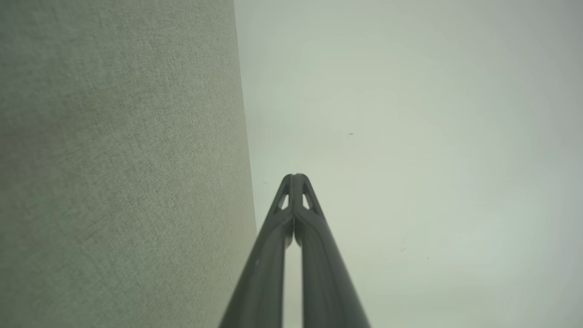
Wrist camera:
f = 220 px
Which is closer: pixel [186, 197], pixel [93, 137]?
That's pixel [93, 137].
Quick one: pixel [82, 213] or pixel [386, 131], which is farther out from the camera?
It's pixel [386, 131].
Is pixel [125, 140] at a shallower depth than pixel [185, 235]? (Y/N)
Y
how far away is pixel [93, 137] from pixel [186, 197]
Somewhere around 0.100 meters.
